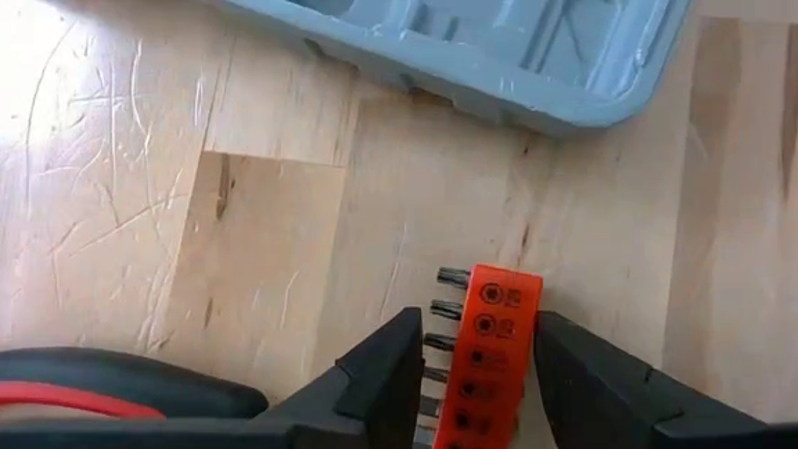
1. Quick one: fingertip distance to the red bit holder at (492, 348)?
0.2 inches
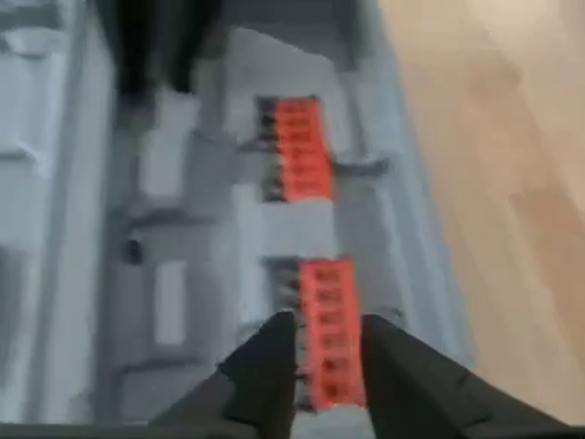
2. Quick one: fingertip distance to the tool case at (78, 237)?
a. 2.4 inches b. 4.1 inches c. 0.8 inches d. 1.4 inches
b.
